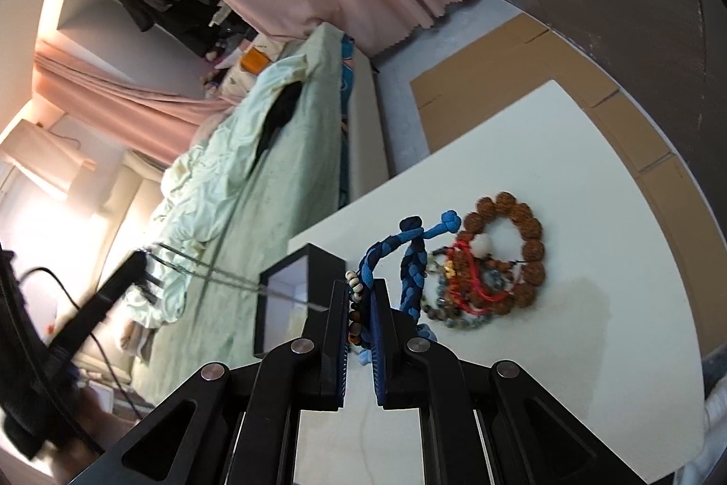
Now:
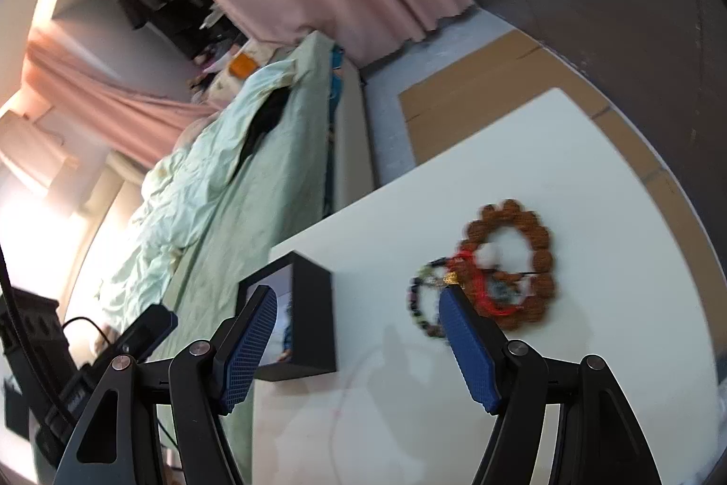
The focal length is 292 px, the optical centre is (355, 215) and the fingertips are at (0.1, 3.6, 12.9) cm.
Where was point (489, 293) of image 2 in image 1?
[484, 279]
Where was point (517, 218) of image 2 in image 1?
[510, 210]
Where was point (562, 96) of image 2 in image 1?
[559, 88]
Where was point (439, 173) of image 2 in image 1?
[441, 166]
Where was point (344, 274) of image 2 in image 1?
[358, 262]
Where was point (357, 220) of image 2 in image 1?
[369, 211]
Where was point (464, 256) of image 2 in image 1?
[460, 246]
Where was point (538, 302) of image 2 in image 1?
[528, 288]
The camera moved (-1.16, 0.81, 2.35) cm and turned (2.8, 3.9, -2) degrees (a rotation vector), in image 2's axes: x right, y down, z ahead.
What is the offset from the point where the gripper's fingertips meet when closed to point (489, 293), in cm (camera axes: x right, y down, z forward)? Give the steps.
Match in image 1: (484, 279)
Lens distortion: too large to triangulate
Depth by eye ~ 17.5 cm
Right of the camera ~ 8.9 cm
Down from the camera ~ 5.2 cm
Offset = (right, down, depth) - fingertips = (8.9, 5.2, 17.5) - (0.1, 3.6, 12.9) = (8.8, 1.6, 4.6) cm
If I closed now, would that point be between the fingertips? no
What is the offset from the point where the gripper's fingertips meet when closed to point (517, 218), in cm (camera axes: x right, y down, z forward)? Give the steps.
Match in image 1: (510, 210)
Lens distortion: large, but it has little effect on this depth
Without the rotation = (510, 210) rotated by (-2.8, -3.9, 2) degrees = (485, 229)
Parallax in x = 485 - 517 = -32 px
Pixels from centre = 485 - 355 = 130 px
Depth = (focal length * move right - pixels from centre * move ahead) / parallax = (292 * (-1.16) - 130 * 2.35) / (-32) = (-338.72 - 305.5) / (-32) = -644.22 / (-32) = 20.1 cm
Right of the camera ~ 12.5 cm
Down from the camera ~ 0.2 cm
Offset = (right, down, depth) - fingertips = (12.5, 0.2, 20.1) - (0.1, 3.6, 12.9) = (12.4, -3.4, 7.2) cm
If I closed now, would that point be between the fingertips? no
